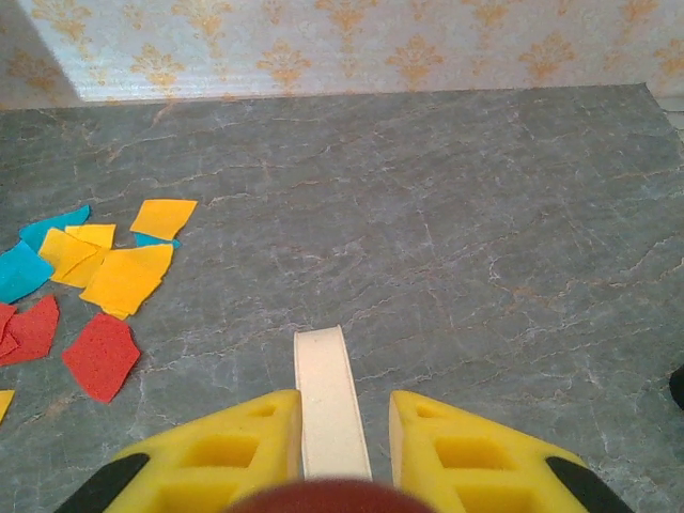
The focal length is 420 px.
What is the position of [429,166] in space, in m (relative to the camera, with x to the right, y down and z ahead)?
(0.082, -0.086, 0.416)

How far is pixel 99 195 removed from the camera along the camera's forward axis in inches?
16.22

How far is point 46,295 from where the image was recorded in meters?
0.35

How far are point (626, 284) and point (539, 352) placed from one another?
0.10 meters

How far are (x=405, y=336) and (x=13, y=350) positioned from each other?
0.31m

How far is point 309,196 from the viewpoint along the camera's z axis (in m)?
0.40

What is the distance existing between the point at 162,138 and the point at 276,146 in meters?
0.13

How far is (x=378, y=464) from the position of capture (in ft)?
0.90

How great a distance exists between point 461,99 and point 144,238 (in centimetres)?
36.3

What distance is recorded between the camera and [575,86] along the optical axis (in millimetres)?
475

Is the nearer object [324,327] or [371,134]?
[324,327]

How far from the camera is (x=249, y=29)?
1.396 ft

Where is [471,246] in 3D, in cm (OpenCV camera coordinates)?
(10.9, -0.6, 36.3)

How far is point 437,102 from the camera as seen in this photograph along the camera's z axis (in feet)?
1.54

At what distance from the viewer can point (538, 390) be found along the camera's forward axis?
296mm

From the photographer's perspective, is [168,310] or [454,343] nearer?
[454,343]

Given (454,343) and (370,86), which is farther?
(370,86)
